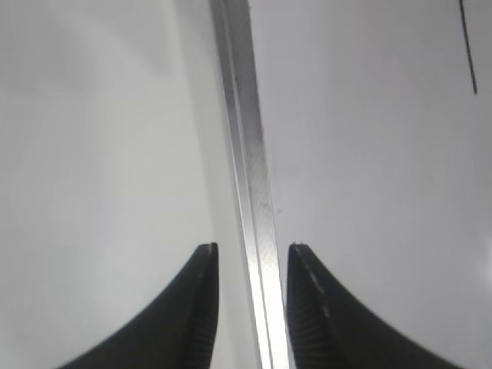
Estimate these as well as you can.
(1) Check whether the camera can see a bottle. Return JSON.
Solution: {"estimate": false}
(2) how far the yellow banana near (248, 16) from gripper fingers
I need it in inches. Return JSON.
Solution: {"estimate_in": null}
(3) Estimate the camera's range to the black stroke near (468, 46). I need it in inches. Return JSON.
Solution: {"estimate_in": 8.2}
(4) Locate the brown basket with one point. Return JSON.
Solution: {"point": null}
